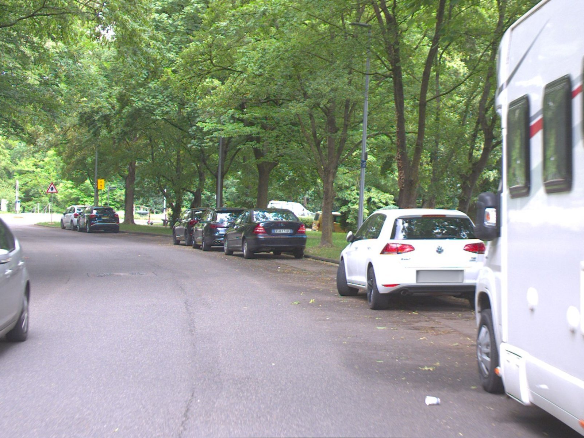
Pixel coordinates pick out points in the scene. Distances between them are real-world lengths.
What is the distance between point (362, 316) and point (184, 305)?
322 cm

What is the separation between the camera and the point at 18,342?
13564 millimetres

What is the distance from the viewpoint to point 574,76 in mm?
6929

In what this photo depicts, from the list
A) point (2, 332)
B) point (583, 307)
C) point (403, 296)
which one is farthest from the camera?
point (403, 296)

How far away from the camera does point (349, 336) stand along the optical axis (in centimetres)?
1441

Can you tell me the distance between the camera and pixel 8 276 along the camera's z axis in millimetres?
11952

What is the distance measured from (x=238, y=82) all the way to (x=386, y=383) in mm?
30748

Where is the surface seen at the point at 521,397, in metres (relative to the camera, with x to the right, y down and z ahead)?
(1.51, 1.17, 8.22)

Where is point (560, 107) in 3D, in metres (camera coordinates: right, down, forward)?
(1.53, -0.64, 7.13)

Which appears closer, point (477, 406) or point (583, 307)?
point (583, 307)

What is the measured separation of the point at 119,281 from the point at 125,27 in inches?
513

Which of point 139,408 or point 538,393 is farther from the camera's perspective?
point 139,408

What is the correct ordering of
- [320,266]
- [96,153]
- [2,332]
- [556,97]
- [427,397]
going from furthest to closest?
[96,153]
[320,266]
[2,332]
[427,397]
[556,97]

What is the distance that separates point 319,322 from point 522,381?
8.11m

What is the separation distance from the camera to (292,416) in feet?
29.4

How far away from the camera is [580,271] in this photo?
6.71m

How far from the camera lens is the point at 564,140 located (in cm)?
726

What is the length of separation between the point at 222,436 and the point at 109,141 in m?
68.3

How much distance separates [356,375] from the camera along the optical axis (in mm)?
11167

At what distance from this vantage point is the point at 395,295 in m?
17.8

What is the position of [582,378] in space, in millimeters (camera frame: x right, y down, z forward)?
(1580, 860, 6777)

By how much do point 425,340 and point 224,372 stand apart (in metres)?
3.59

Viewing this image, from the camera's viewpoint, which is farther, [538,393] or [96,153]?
[96,153]
